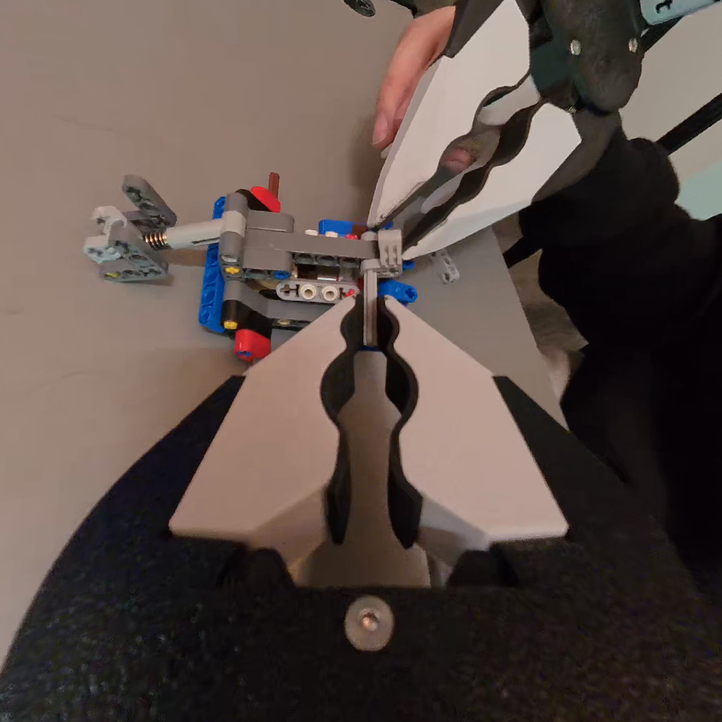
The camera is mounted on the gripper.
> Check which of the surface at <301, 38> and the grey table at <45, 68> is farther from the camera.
The surface at <301, 38>.
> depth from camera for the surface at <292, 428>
Roughly 84 mm.
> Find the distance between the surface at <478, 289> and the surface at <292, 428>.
Roughly 195 mm.
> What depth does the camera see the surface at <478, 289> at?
Roughly 249 mm.
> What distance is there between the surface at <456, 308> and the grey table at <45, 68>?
Roughly 212 mm.
